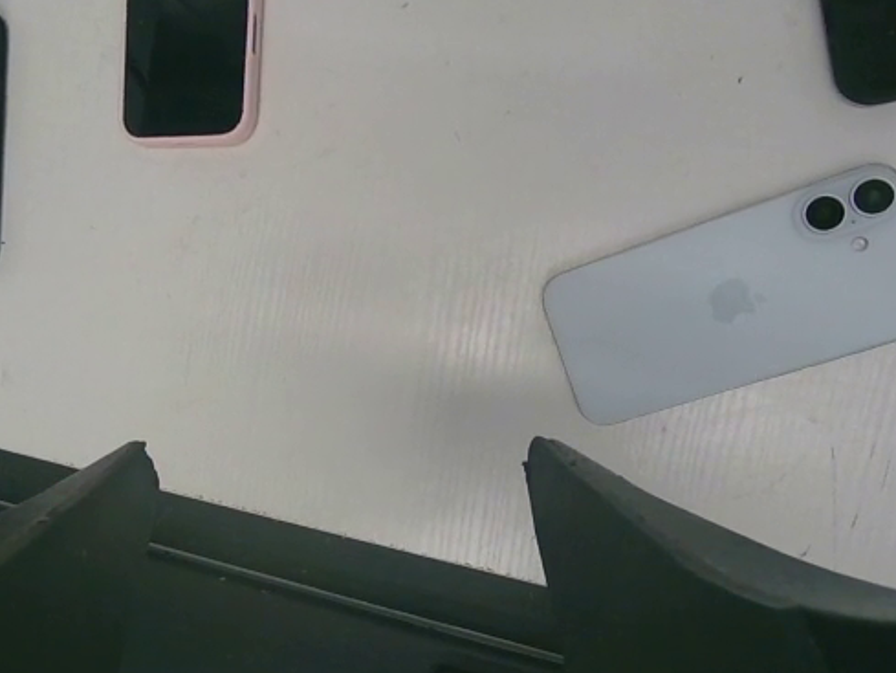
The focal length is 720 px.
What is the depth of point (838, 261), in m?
0.286
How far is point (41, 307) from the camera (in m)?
0.403
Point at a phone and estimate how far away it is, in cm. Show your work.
Location: (807, 277)
Edge pixels: (717, 219), (770, 377)
Apparent size = sqrt((770 - 717)^2 + (377 - 219)^2) = 167 px
Real size ≈ 7.0 cm
Distance = focal length * real size / apparent size = 720 * 7.0 / 167 = 30.2 cm
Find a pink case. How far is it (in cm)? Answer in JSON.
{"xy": [240, 134], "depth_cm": 35.9}
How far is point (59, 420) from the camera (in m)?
0.402
